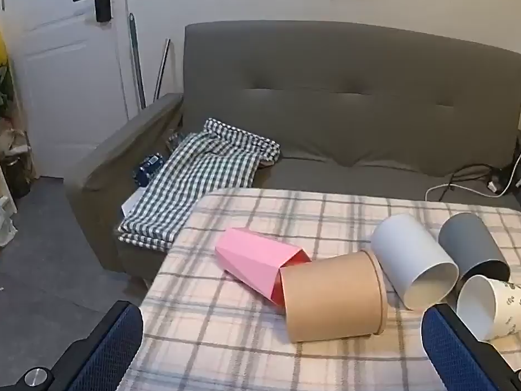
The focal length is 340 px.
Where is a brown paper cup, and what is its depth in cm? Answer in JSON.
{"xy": [335, 297], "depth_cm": 28.7}
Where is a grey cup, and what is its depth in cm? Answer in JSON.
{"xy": [464, 235], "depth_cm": 37.0}
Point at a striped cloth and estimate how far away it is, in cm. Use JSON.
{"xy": [218, 157], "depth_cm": 98.0}
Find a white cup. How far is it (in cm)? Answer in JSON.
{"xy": [492, 307], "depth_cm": 28.6}
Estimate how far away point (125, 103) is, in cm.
134.2
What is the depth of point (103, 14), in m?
1.098
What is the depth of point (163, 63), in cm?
117.9
